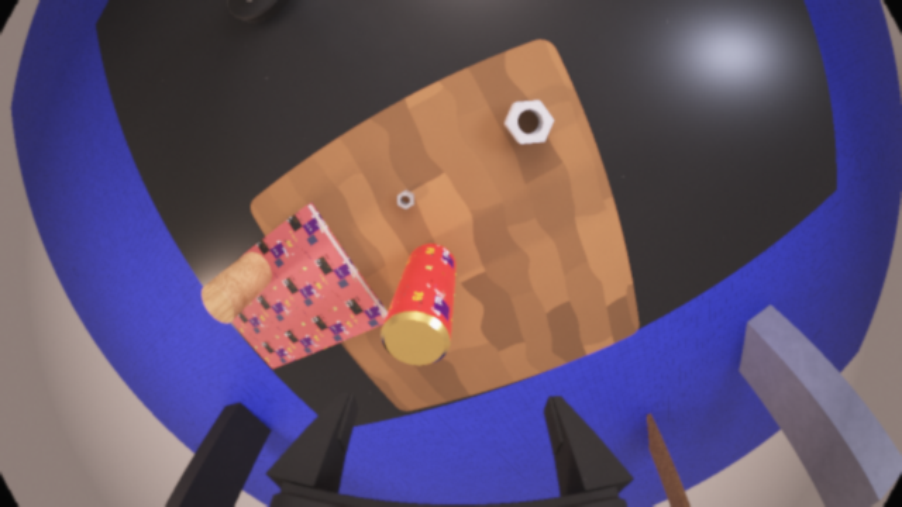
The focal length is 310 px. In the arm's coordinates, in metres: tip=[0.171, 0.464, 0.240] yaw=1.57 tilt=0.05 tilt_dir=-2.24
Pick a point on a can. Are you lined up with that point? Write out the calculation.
Can: at (422, 307)
Going straight down, the gripper lands at: (461, 221)
Error right in the picture ≈ -0.026 m
Error up in the picture ≈ -0.024 m
Picture right, in the arm's axes = (cos(yaw), sin(yaw)) = (cos(1.57), sin(1.57)) = (0.001, 1.000)
Picture up, in the arm's axes = (-sin(yaw), cos(yaw)) = (-1.000, 0.001)
Move = error right × picture right + error up × picture up = -0.026 × (0.001, 1.000) + (-0.024) × (-1.000, 0.001) = (0.024, -0.026) m
New position = tip + move = (0.171, 0.464) + (0.024, -0.026) = (0.195, 0.438) m
Distance to move = √(0.024² + (-0.026)²) = 0.035 m
Lined up (within 0.02 m)? 0.035 ≥ 0.02, so no
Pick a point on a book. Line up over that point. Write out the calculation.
Book: at (306, 293)
Going straight down, the gripper lands at: (461, 221)
Error right in the picture ≈ -0.190 m
Error up in the picture ≈ -0.091 m
Picture right, in the arm's axes = (cos(yaw), sin(yaw)) = (cos(1.57), sin(1.57)) = (0.001, 1.000)
Picture up, in the arm's axes = (-sin(yaw), cos(yaw)) = (-1.000, 0.001)
Move = error right × picture right + error up × picture up = -0.190 × (0.001, 1.000) + (-0.091) × (-1.000, 0.001) = (0.091, -0.190) m
New position = tip + move = (0.171, 0.464) + (0.091, -0.190) = (0.262, 0.274) m
Distance to move = √(0.091² + (-0.190)²) = 0.211 m
Lined up before moving (within 0.02 m)? 0.211 ≥ 0.02, so no
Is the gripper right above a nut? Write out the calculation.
Nut: at (402, 203)
Going straight down, the gripper lands at: (461, 221)
Error right in the picture ≈ -0.060 m
Error up in the picture ≈ 0.021 m
Picture right, in the arm's axes = (cos(yaw), sin(yaw)) = (cos(1.57), sin(1.57)) = (0.001, 1.000)
Picture up, in the arm's axes = (-sin(yaw), cos(yaw)) = (-1.000, 0.001)
Move = error right × picture right + error up × picture up = -0.060 × (0.001, 1.000) + 0.021 × (-1.000, 0.001) = (-0.021, -0.060) m
New position = tip + move = (0.171, 0.464) + (-0.021, -0.060) = (0.150, 0.404) m
Distance to move = √((-0.021)² + (-0.060)²) = 0.064 m
Lined up (within 0.02 m)? 0.064 ≥ 0.02, so no
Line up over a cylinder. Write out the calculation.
Cylinder: at (236, 286)
Going straight down, the gripper lands at: (461, 221)
Error right in the picture ≈ -0.240 m
Error up in the picture ≈ -0.047 m
Picture right, in the arm's axes = (cos(yaw), sin(yaw)) = (cos(1.57), sin(1.57)) = (0.001, 1.000)
Picture up, in the arm's axes = (-sin(yaw), cos(yaw)) = (-1.000, 0.001)
Move = error right × picture right + error up × picture up = -0.240 × (0.001, 1.000) + (-0.047) × (-1.000, 0.001) = (0.047, -0.240) m
New position = tip + move = (0.171, 0.464) + (0.047, -0.240) = (0.218, 0.224) m
Distance to move = √(0.047² + (-0.240)²) = 0.245 m
Lined up before moving (within 0.02 m)? 0.245 ≥ 0.02, so no
